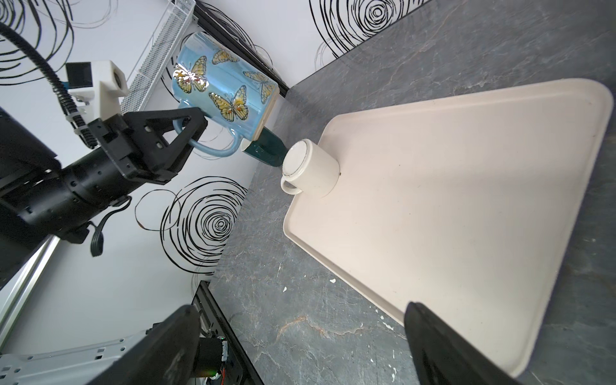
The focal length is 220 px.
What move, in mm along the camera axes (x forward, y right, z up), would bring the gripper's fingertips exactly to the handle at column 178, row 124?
(179, -154, 130)
